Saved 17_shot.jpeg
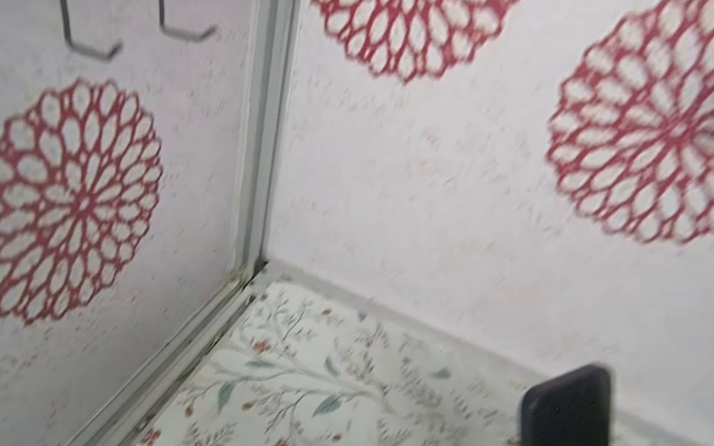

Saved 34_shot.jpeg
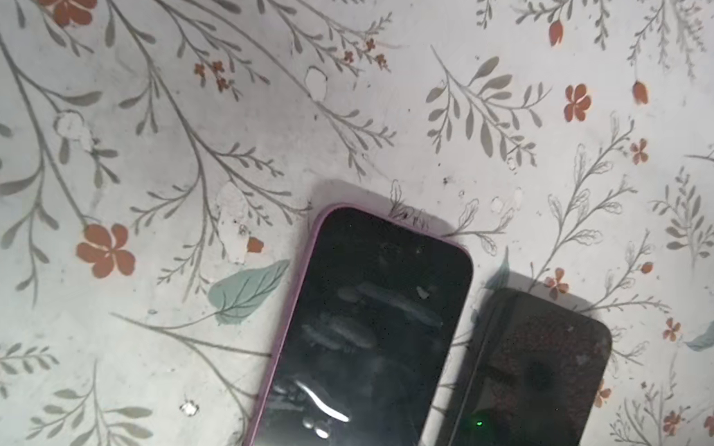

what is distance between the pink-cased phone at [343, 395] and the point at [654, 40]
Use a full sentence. Going straight from the pink-cased phone at [343, 395] to the point at [654, 40] covers 21.7 cm.
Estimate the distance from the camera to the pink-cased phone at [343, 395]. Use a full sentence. From the lens, the pink-cased phone at [343, 395] is about 18.0 cm away.
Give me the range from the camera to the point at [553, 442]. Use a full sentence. The range from the camera to the point at [553, 442] is 22.0 cm.
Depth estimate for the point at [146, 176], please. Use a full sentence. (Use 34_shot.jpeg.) Judging by eye, the point at [146, 176] is 15.8 cm from the camera.
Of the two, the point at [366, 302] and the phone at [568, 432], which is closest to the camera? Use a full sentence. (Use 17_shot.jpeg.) Of the point at [366, 302] and the phone at [568, 432], nearest the camera position is the phone at [568, 432].
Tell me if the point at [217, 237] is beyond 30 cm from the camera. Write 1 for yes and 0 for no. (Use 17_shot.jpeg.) 1
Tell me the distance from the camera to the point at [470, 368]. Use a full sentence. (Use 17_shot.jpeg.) The range from the camera to the point at [470, 368] is 51.5 cm.
